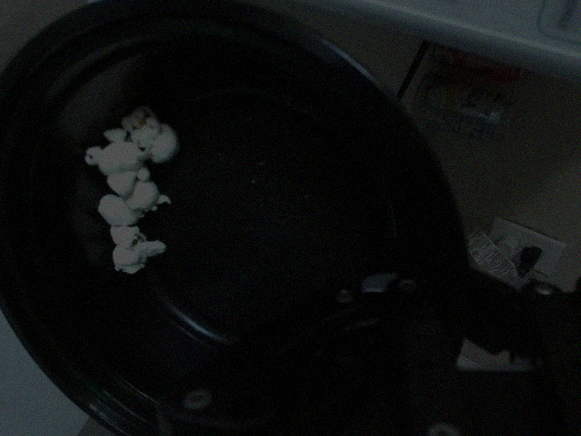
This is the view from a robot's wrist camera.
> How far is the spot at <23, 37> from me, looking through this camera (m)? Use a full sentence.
Looking through the camera, the spot at <23, 37> is about 0.212 metres away.
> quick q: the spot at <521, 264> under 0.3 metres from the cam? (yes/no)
no
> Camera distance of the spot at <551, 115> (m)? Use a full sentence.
In this image, the depth of the spot at <551, 115> is roughly 0.581 metres.
